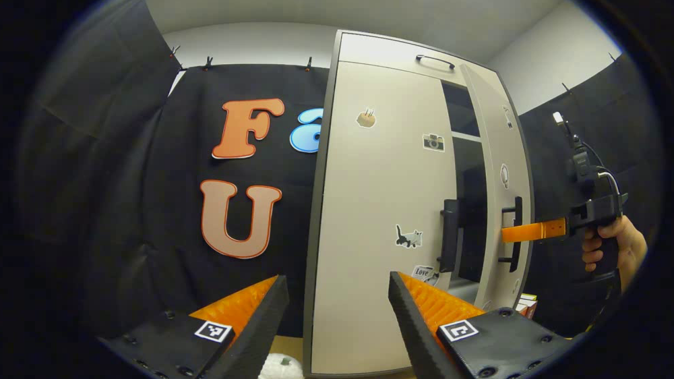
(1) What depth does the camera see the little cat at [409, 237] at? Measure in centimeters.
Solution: 35.6
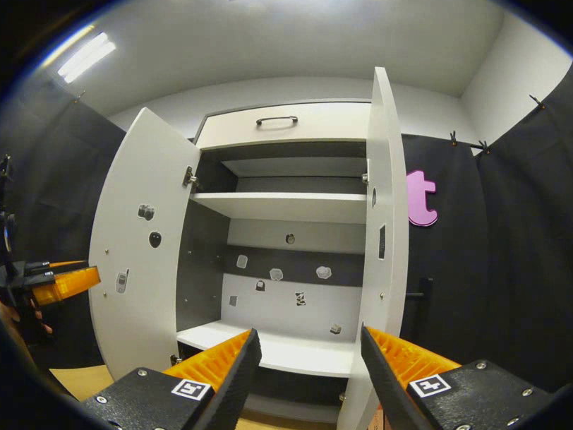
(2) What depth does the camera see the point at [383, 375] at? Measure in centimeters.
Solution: 7.7
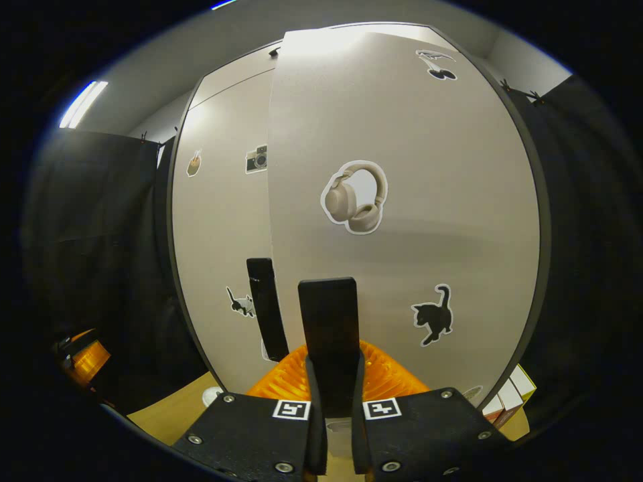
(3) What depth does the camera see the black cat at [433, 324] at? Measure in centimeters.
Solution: 13.9
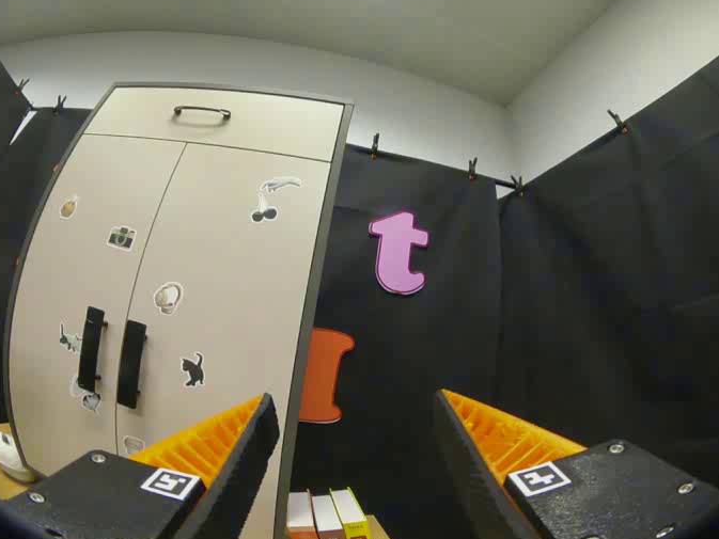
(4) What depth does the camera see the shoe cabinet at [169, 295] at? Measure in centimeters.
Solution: 44.7
